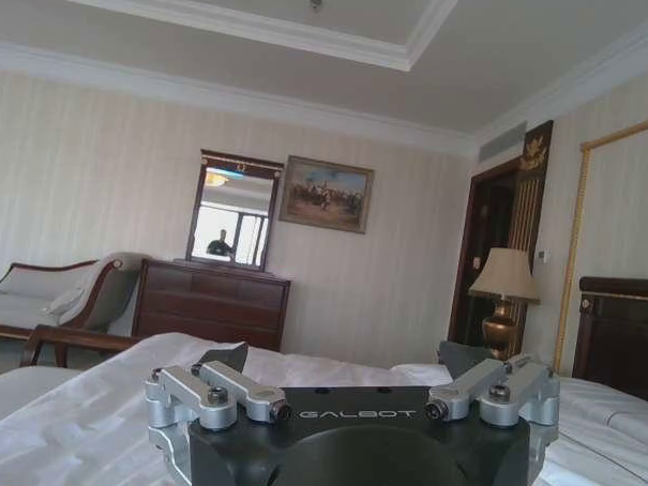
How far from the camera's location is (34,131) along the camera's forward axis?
3538mm

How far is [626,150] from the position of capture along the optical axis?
216.3cm

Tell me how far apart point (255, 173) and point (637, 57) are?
2705 mm

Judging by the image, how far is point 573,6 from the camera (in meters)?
2.11

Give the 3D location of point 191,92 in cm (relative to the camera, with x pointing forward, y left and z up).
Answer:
(371.1, 116.0, 131.5)

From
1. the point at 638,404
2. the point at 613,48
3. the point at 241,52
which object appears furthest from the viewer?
the point at 241,52

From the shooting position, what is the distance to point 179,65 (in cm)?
342.3

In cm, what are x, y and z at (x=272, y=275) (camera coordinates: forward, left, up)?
(353.1, 42.9, -27.4)

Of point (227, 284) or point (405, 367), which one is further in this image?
point (227, 284)

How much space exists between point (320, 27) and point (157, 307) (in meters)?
2.29

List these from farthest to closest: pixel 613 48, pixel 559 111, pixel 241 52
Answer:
pixel 241 52 → pixel 559 111 → pixel 613 48

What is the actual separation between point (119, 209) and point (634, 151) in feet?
11.86

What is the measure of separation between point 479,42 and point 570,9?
0.50 meters

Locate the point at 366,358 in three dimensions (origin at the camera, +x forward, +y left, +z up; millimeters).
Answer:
(3768, -384, -1034)

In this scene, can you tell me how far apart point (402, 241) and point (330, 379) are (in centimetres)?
252.5

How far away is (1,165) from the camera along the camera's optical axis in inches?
137.46

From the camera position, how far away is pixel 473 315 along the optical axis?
365.0cm

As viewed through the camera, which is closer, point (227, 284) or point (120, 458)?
point (120, 458)

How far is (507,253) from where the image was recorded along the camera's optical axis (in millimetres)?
2611

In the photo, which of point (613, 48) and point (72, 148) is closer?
point (613, 48)

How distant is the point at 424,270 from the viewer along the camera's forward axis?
12.728 ft

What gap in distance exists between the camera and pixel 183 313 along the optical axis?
3166 millimetres

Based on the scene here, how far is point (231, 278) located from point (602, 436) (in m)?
2.59
